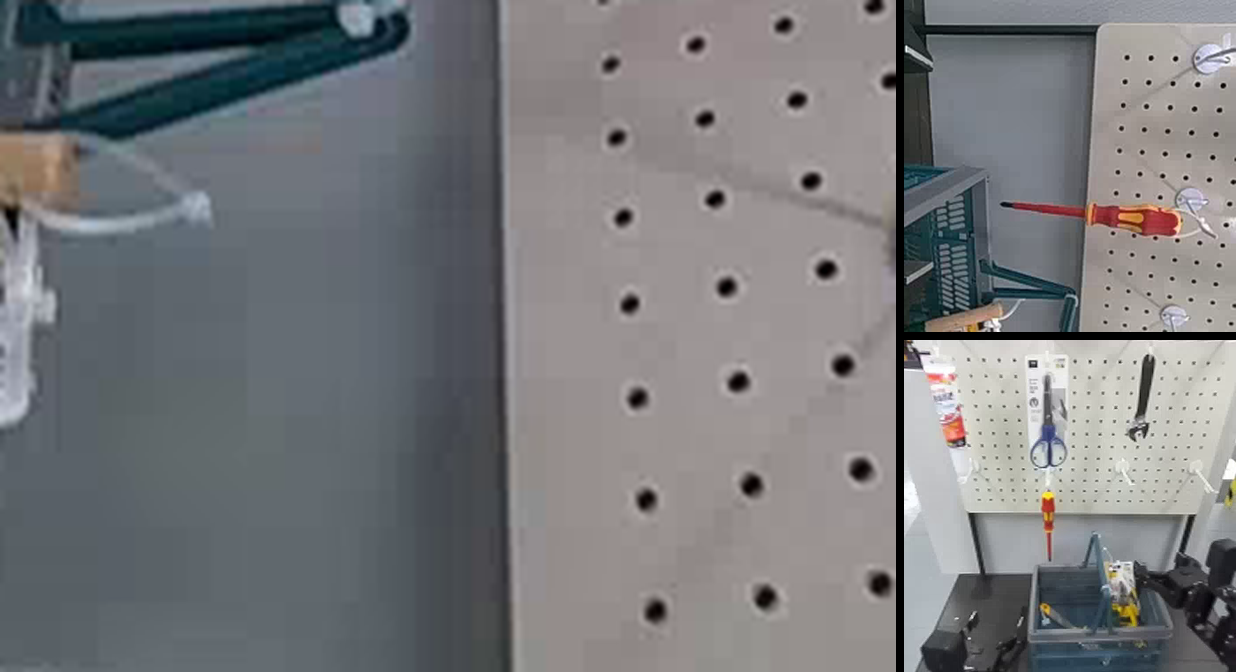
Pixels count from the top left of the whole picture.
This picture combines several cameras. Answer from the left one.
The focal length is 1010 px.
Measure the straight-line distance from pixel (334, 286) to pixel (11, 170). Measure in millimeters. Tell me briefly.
Around 125 millimetres.
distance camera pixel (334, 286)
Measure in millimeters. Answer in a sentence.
It's about 384 millimetres away.
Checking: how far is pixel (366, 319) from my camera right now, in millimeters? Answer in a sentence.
It's roughly 373 millimetres from the lens.
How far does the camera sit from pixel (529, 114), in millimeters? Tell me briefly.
Approximately 331 millimetres.
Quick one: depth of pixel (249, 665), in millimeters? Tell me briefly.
About 347 millimetres from the camera.
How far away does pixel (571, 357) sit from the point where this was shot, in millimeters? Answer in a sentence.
It's 295 millimetres away.
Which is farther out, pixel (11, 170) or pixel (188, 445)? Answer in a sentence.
Pixel (188, 445), it's more distant.
